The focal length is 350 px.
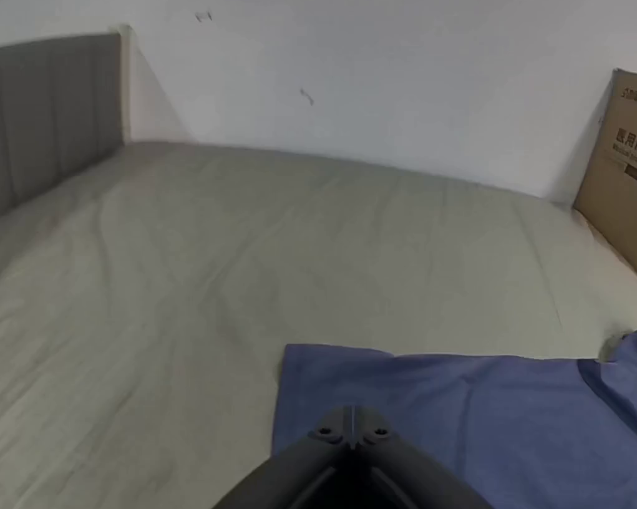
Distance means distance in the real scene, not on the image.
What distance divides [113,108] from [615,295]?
1370 mm

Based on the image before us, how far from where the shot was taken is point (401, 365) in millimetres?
363

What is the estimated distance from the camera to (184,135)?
104.1cm

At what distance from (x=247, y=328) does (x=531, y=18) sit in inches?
41.78

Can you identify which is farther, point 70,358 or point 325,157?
point 325,157

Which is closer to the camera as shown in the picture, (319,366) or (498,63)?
(319,366)

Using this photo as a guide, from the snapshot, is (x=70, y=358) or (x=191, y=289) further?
(x=191, y=289)

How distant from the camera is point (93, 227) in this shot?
54.6cm

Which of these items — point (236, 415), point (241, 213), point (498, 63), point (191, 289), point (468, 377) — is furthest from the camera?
point (498, 63)

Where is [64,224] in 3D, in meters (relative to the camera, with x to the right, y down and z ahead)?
(-0.469, -0.055, 0.549)

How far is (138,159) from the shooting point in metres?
0.863

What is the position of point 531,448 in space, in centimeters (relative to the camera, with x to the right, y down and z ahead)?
(20.4, 19.2, 27.0)

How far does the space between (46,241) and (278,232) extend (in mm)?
412

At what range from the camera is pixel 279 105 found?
967mm

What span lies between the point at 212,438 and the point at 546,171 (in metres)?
1.141

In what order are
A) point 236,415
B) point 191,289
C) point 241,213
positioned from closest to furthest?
point 236,415, point 191,289, point 241,213

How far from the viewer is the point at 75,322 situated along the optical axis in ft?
1.185

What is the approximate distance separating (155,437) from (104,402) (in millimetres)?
67

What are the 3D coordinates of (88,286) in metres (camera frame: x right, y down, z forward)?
(-0.313, 0.041, 0.420)

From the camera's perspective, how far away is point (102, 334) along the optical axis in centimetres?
35.5

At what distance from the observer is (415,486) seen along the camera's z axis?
65mm

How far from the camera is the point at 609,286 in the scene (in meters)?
0.555

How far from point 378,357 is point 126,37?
44.78 inches
